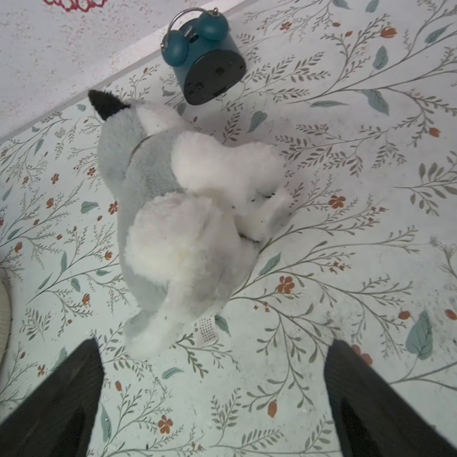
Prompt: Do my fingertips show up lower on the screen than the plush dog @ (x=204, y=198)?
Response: Yes.

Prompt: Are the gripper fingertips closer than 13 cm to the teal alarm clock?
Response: No

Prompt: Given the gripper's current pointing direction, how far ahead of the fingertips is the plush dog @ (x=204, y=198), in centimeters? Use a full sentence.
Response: The along-axis distance from the fingertips to the plush dog @ (x=204, y=198) works out to 11.2 cm.

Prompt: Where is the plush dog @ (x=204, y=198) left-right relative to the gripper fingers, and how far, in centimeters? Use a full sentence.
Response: The horizontal offset in the image from the tool tip to the plush dog @ (x=204, y=198) is 0.8 cm to the left.

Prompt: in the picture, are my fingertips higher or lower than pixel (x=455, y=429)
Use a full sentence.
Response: In the picture, the fingertips appear higher than pixel (x=455, y=429).

